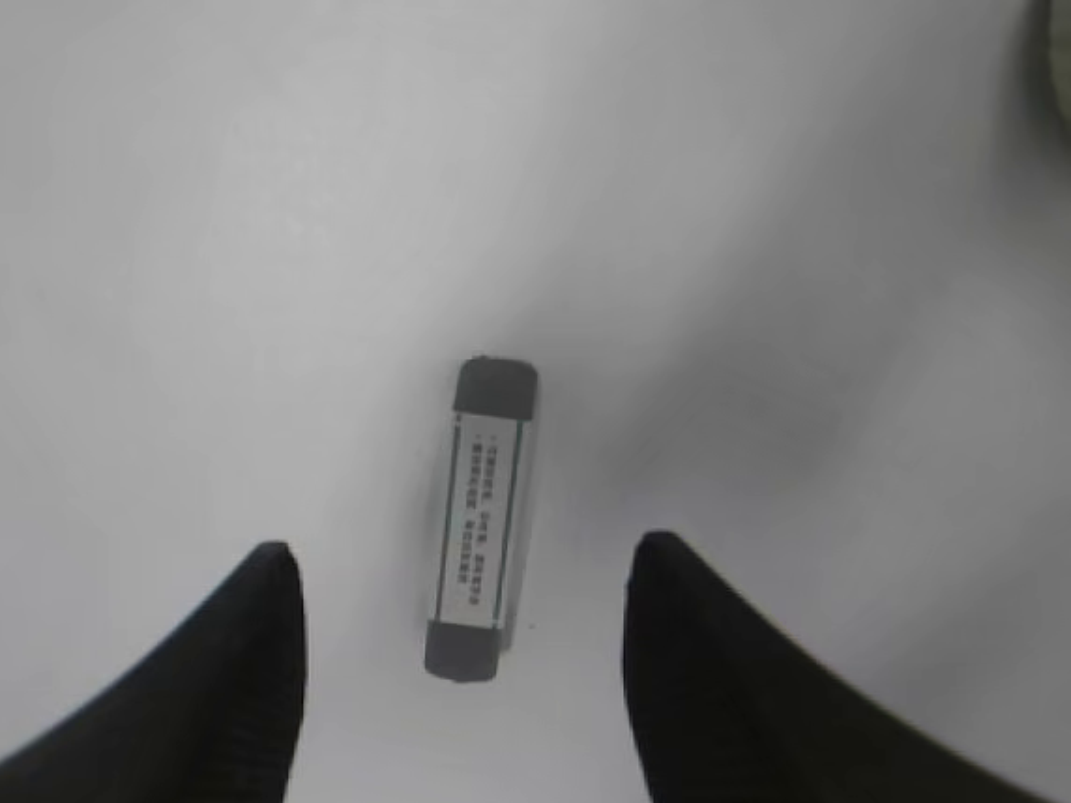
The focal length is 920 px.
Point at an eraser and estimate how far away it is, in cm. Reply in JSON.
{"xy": [485, 515], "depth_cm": 18.1}
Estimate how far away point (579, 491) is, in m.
0.188
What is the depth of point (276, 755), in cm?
10.9
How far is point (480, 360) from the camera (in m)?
0.181
